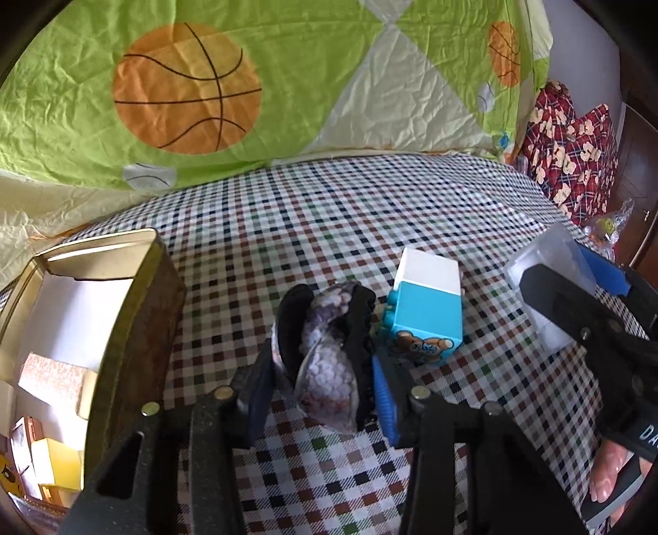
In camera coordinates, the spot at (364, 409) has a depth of 92 mm.
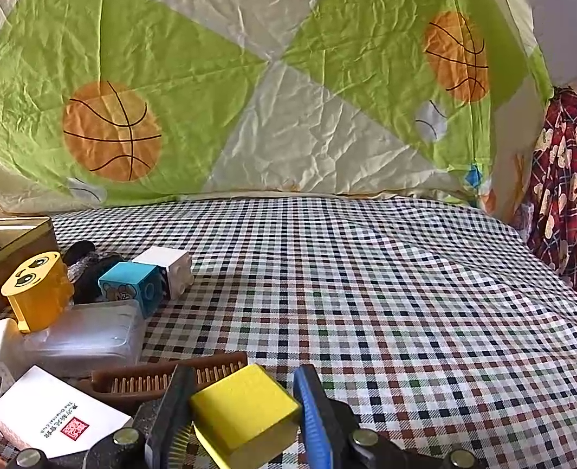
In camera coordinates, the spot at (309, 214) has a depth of 439 mm.
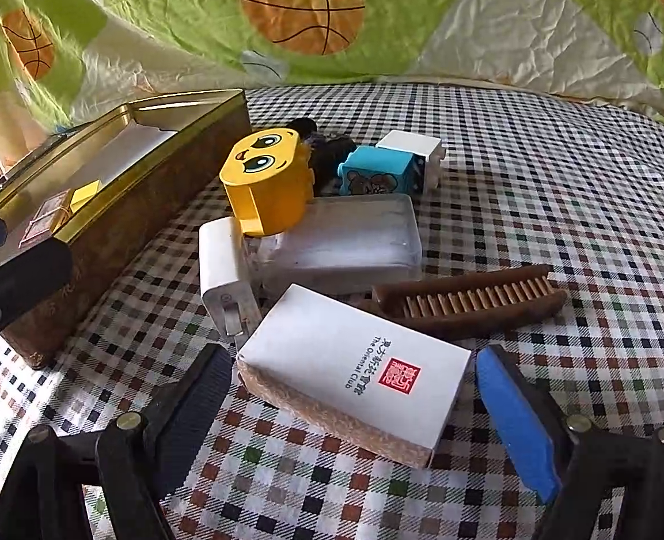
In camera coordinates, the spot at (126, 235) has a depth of 202 mm.
